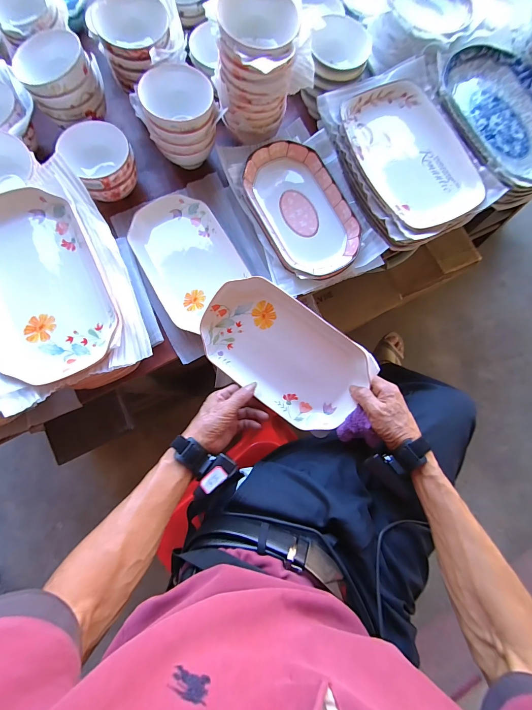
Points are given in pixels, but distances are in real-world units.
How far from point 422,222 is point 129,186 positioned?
0.557 metres

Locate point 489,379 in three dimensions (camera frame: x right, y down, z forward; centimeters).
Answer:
(85.2, 9.4, 113.1)

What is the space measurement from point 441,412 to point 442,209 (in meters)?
0.370

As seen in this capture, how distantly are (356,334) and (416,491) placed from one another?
0.826m

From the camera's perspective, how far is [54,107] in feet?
1.758

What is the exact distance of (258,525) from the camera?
0.406 m

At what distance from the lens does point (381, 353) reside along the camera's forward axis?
97.7 cm

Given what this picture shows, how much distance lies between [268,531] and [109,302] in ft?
1.286

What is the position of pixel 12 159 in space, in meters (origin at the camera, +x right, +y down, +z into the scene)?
(-0.418, -0.323, 0.490)

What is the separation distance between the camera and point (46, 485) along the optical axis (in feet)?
3.251

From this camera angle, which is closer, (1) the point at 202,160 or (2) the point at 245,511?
(2) the point at 245,511

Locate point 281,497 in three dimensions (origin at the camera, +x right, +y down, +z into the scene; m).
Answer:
(0.024, 0.209, 0.436)

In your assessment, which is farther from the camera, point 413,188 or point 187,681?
point 413,188

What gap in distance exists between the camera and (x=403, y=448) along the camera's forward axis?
41.3 centimetres

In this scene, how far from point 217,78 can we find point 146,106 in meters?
0.137

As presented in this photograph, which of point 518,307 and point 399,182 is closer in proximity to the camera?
point 399,182

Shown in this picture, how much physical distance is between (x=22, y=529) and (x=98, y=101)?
1224 millimetres

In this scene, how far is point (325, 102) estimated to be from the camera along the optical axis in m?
0.557

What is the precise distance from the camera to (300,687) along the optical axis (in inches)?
8.12

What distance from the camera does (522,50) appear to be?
60.4cm

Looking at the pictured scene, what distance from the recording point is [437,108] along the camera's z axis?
570 mm

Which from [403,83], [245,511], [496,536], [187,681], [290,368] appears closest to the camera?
[187,681]

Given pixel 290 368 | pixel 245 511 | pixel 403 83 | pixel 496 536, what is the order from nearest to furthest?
pixel 245 511 < pixel 290 368 < pixel 403 83 < pixel 496 536
